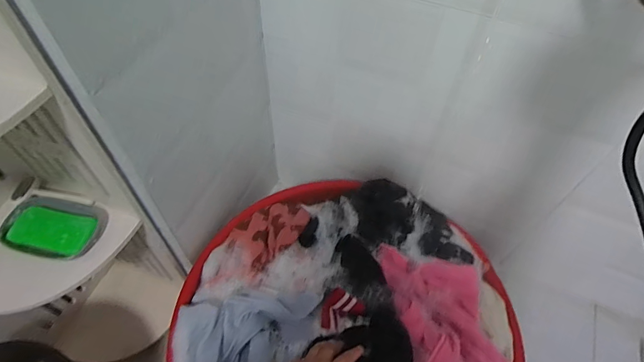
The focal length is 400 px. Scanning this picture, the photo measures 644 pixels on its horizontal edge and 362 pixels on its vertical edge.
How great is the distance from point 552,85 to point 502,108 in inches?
3.28

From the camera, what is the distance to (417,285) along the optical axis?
27.69 inches

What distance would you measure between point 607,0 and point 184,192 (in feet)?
2.028

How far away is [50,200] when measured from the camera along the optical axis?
603 millimetres

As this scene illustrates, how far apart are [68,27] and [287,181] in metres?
0.694

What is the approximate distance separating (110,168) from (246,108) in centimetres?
29.3

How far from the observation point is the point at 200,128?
61.3 cm

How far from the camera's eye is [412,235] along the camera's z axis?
748 mm

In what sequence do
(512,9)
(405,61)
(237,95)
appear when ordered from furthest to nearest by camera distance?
(237,95), (405,61), (512,9)

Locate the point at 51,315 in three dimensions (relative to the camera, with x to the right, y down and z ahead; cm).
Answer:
(-54.1, 27.1, 80.3)

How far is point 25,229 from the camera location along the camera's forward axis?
0.544 metres

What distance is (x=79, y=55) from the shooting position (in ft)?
1.222

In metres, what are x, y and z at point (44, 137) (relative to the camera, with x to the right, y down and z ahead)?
(-0.331, -0.052, 0.475)

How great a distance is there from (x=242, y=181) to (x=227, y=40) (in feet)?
1.055

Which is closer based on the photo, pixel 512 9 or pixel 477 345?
pixel 512 9

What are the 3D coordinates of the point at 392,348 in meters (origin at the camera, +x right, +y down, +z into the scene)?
(0.107, 0.257, 0.607)

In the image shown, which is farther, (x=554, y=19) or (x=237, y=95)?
(x=237, y=95)

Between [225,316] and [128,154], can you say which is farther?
[225,316]

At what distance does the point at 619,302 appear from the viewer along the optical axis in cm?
85.7

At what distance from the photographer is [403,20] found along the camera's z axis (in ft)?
1.872

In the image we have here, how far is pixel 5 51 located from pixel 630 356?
1.168 metres

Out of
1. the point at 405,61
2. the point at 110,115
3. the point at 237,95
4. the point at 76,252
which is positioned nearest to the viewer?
the point at 110,115

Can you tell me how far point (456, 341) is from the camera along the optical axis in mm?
643
